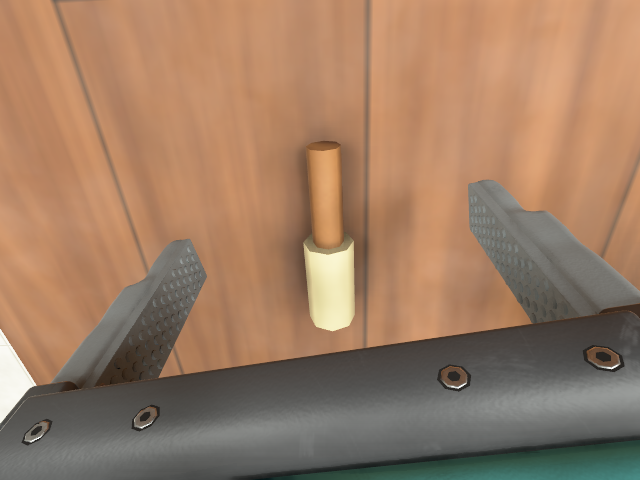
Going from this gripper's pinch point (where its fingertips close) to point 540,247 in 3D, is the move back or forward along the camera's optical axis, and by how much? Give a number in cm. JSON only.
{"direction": "back", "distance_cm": 5.5}

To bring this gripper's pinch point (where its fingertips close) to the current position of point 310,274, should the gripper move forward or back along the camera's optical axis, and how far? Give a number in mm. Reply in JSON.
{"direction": "forward", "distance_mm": 44}

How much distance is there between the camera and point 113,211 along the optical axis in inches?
8.04

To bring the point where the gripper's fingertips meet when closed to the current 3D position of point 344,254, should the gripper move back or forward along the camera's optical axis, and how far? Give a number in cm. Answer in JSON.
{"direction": "forward", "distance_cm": 3.5}

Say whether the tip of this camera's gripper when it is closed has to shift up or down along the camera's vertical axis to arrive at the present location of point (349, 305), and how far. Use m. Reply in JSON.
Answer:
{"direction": "down", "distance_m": 0.039}

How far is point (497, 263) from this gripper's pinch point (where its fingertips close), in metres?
0.063

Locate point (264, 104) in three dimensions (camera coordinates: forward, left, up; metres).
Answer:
(0.174, 0.026, 0.063)

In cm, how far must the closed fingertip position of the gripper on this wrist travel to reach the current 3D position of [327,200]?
2.7

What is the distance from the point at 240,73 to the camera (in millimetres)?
168

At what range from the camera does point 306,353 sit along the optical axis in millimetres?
255

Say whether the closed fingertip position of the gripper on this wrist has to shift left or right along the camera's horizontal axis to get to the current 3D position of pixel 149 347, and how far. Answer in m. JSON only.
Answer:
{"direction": "left", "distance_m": 0.055}

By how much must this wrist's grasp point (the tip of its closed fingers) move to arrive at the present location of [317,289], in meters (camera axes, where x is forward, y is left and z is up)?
(0.045, 0.004, -0.029)

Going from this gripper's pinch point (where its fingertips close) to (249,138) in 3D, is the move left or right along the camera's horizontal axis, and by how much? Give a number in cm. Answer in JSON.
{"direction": "left", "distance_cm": 3.7}

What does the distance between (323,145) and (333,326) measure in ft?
0.321

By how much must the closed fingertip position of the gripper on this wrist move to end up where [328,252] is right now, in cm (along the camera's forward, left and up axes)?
(3.3, -0.1, -0.9)

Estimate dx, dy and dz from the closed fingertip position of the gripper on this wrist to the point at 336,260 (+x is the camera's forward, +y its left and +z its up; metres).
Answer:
(0.035, -0.005, -0.013)

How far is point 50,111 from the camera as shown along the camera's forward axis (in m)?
0.178

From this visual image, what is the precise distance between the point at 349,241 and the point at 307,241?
22mm

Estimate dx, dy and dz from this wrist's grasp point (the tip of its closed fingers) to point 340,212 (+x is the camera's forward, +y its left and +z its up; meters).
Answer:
(0.030, -0.007, 0.011)

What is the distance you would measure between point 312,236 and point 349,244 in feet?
0.064
